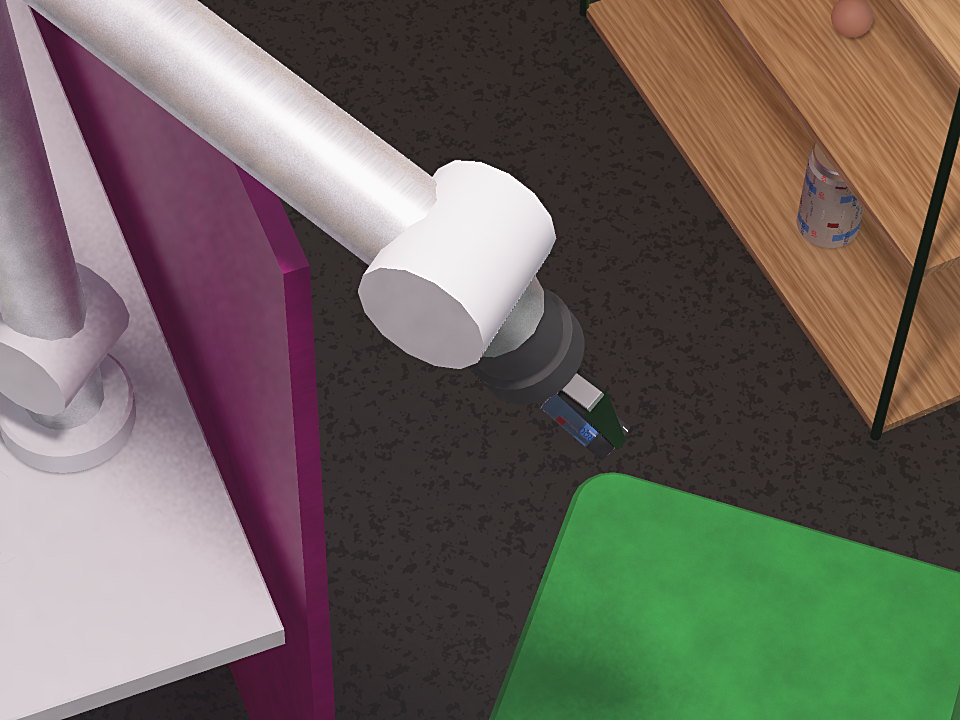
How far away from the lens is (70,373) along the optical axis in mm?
2252

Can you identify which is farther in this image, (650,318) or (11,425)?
(650,318)

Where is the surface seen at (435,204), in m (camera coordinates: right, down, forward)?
(-0.029, -0.103, 1.728)

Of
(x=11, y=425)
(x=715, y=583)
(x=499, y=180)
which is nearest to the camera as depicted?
(x=499, y=180)

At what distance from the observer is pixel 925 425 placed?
3.177m

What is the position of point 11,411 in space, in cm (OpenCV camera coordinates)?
(-42.2, 4.6, 236.1)

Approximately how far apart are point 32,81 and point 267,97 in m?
0.941

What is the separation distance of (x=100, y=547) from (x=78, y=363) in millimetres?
175

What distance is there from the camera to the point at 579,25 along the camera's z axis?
353.8 cm

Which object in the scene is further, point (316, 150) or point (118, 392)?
point (118, 392)

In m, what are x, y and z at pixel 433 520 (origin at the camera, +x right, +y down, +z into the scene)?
(-0.055, 0.189, 3.086)

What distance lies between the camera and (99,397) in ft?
7.725

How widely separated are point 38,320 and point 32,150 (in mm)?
197

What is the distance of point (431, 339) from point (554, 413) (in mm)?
242

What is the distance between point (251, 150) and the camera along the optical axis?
1.753 metres

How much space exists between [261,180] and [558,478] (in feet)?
4.588

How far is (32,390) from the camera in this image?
227.3cm

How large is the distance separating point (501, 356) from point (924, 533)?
140.5 centimetres

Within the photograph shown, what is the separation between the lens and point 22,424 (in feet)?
7.720

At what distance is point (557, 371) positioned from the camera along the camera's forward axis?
1.829 m

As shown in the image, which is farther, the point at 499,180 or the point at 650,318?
the point at 650,318

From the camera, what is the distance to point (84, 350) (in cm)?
226.1

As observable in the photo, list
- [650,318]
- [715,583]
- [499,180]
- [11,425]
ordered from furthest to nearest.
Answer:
[650,318] → [715,583] → [11,425] → [499,180]
